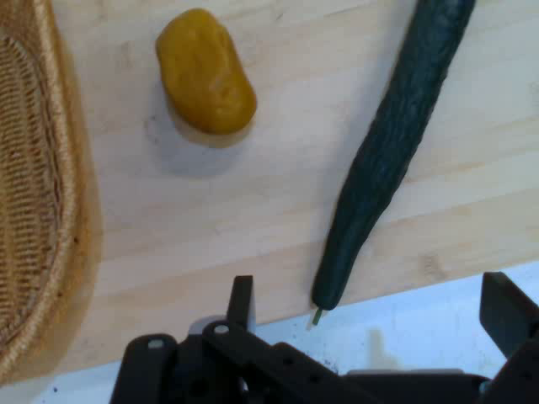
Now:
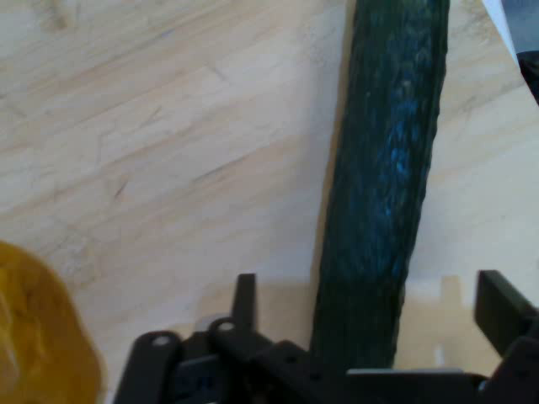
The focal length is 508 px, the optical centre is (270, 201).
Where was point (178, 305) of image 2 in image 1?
[301, 83]
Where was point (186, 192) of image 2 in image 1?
[316, 21]
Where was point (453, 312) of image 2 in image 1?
[470, 106]
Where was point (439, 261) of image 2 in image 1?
[466, 77]
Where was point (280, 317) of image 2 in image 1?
[361, 97]
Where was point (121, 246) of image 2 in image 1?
[272, 46]
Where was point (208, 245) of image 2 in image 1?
[324, 52]
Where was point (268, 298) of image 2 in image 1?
[356, 86]
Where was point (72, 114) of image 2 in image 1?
out of view
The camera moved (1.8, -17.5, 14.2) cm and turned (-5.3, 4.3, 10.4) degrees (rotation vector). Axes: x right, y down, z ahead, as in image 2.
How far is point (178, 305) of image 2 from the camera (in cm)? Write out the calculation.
In image 1: (301, 83)
Lens distortion: small
With the camera's turn undone = (301, 83) rotated by (5.3, -4.3, -10.4) degrees = (237, 32)
Parallax in y = 32 - 305 = -273 px
Pixels from centre = 32 - 201 = -169 px
Depth = (focal length * move down - pixels from centre * move ahead) / parallax = (508 * (-17.5) - (-169) * 14.2) / (-273) = (-8890 - (-2399.8)) / (-273) = -6490.2 / (-273) = 23.8 cm
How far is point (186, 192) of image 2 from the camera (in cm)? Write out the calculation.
In image 1: (316, 21)
Lens distortion: small
With the camera's turn undone = (316, 21) rotated by (5.3, -4.3, -10.4) degrees = (240, -35)
Parallax in y = -35 - 192 = -227 px
Pixels from centre = -35 - 201 = -236 px
Depth = (focal length * move down - pixels from centre * move ahead) / parallax = (508 * (-17.5) - (-236) * 14.2) / (-227) = (-8890 - (-3351.2)) / (-227) = -5538.8 / (-227) = 24.4 cm
